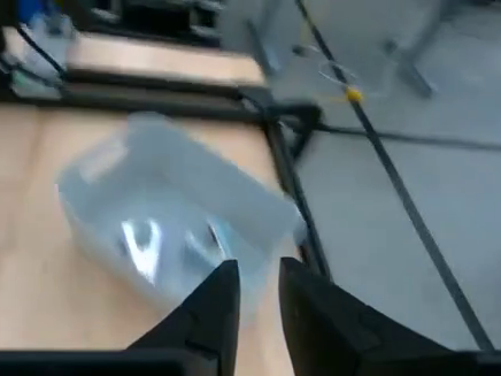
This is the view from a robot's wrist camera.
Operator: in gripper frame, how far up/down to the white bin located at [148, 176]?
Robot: down by 5.9 centimetres
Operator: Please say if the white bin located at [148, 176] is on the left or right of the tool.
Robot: left
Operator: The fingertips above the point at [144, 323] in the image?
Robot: yes
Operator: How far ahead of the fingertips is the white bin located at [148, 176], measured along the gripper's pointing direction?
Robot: approx. 31.8 centimetres
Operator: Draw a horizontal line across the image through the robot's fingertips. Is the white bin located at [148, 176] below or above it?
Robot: above
